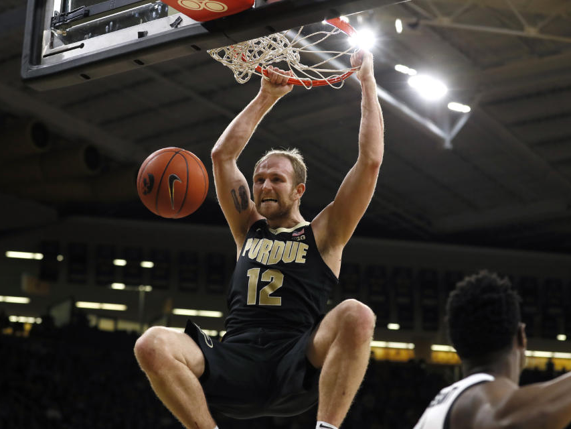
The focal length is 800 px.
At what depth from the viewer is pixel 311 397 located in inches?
152

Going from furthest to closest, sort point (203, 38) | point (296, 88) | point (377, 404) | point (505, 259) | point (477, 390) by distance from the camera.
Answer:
point (505, 259), point (377, 404), point (296, 88), point (203, 38), point (477, 390)

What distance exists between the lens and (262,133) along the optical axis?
15.1 metres

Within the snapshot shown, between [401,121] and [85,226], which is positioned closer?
[401,121]

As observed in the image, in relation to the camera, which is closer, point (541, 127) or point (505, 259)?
point (541, 127)

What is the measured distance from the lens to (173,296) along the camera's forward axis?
749 inches

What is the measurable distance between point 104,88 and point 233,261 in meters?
7.15

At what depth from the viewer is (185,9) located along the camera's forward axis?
3.80m

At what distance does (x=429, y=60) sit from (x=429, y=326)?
875cm

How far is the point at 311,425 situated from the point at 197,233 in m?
6.00

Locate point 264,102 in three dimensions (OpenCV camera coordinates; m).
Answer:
(-0.12, -0.65, 4.67)

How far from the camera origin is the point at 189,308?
19.0m

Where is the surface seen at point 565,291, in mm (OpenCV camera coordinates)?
(7061, 1951, 20282)

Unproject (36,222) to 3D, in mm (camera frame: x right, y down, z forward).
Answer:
(-5742, 177, 18559)

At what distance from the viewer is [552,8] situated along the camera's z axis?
10.7 m

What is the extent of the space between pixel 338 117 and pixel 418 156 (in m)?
2.28

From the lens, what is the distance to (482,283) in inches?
108

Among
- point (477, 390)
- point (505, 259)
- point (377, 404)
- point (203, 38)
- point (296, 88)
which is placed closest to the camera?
point (477, 390)

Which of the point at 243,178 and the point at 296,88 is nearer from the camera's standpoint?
the point at 243,178

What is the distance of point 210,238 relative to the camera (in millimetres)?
19910

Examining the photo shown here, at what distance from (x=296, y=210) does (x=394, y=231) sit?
16.3 meters

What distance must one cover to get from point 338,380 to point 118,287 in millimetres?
15622

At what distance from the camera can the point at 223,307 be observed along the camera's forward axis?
62.7 feet
